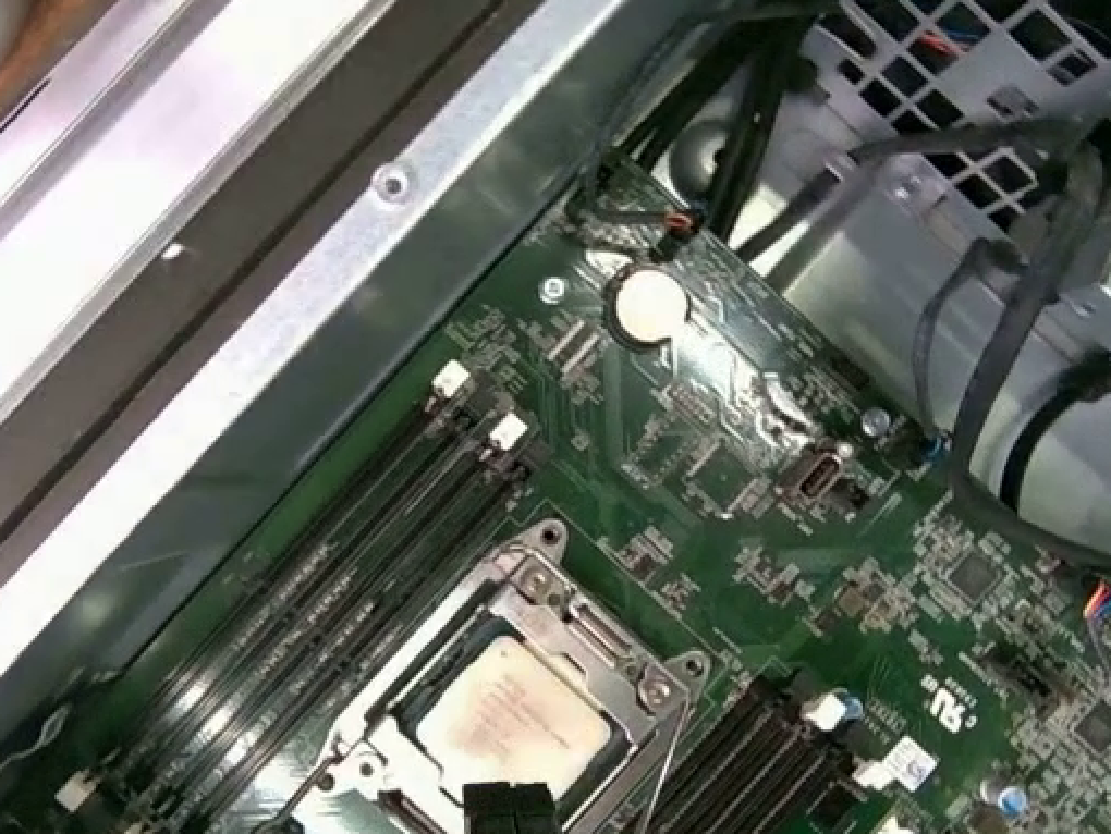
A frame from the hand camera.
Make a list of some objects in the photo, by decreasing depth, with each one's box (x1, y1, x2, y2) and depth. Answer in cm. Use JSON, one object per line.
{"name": "black cable", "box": [911, 240, 1015, 433], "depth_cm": 25.6}
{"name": "black cable", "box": [708, 22, 810, 242], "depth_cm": 25.5}
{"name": "black RAM slot", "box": [172, 440, 481, 795], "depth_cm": 24.2}
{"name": "black RAM slot", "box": [126, 433, 477, 786], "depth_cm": 24.2}
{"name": "black cable", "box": [575, 0, 841, 224], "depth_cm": 22.1}
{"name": "black cable", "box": [736, 120, 1081, 261], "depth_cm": 21.7}

